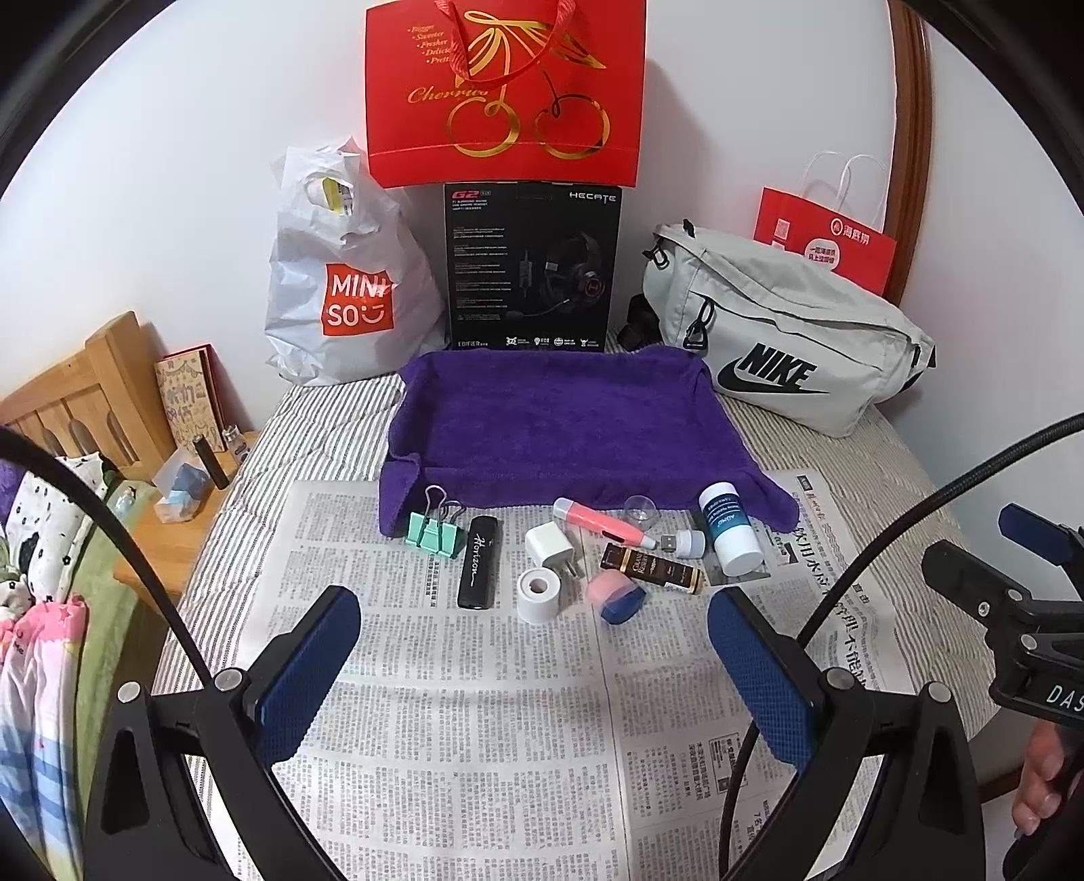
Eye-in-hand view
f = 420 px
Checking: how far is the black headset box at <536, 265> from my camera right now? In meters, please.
about 0.468 m
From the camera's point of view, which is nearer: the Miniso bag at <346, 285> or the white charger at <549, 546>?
the white charger
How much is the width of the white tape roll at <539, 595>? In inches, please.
about 1.1 in
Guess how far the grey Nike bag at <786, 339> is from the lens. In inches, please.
about 16.1 in
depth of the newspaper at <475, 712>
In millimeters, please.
about 225 mm
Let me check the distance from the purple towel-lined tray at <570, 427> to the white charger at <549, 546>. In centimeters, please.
about 16.7 cm
